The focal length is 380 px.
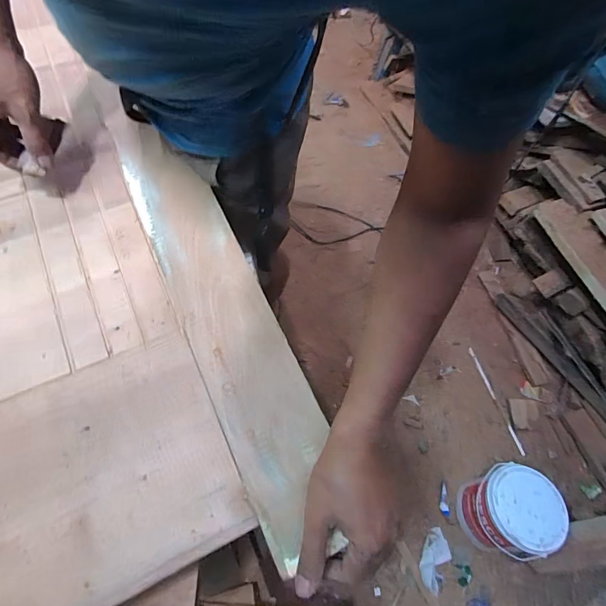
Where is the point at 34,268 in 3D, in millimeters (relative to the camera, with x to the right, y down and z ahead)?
(-329, -42, 466)

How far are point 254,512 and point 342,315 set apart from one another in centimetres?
94.0

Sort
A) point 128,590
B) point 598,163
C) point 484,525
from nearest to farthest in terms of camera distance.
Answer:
point 128,590, point 484,525, point 598,163

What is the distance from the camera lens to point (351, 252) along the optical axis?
56.75 inches

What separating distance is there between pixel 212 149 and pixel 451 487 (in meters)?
1.069

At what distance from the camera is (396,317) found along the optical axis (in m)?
0.343

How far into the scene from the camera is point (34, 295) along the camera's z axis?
1.476 ft

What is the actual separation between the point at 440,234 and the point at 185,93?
11.45 inches

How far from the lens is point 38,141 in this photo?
443 millimetres

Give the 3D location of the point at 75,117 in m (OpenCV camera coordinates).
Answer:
(-0.348, -0.284, 0.582)

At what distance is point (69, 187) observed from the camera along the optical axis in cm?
52.2

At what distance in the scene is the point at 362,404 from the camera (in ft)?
1.158

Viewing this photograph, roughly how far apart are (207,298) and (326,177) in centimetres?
136.0

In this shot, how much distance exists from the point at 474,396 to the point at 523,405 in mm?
156

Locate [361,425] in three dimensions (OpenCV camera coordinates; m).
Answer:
(0.054, 0.113, 0.350)

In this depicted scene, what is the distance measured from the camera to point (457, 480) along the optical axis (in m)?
1.080

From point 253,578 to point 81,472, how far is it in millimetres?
505

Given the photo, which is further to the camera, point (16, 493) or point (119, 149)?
point (119, 149)

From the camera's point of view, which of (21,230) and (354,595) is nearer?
(21,230)

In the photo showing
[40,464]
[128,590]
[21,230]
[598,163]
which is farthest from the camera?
[598,163]

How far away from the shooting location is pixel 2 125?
1.520 feet

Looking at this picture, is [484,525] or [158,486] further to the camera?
[484,525]

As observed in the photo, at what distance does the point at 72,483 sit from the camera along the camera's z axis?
361mm
